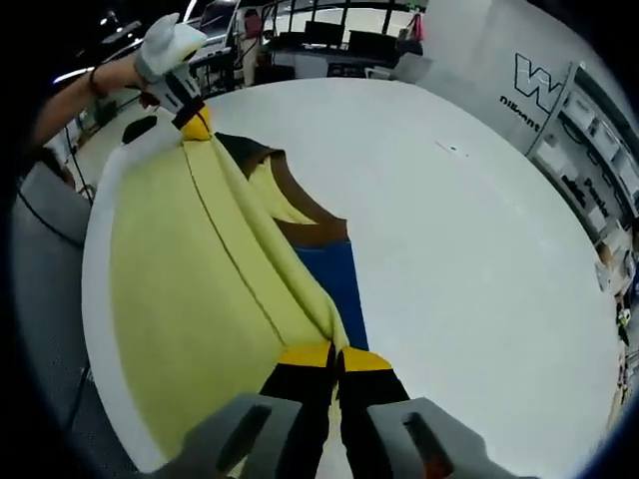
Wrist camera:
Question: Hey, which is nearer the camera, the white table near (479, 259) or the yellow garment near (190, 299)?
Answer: yellow garment

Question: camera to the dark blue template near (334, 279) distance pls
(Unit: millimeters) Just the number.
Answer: 141

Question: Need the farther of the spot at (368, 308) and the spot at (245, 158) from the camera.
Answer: spot at (245, 158)

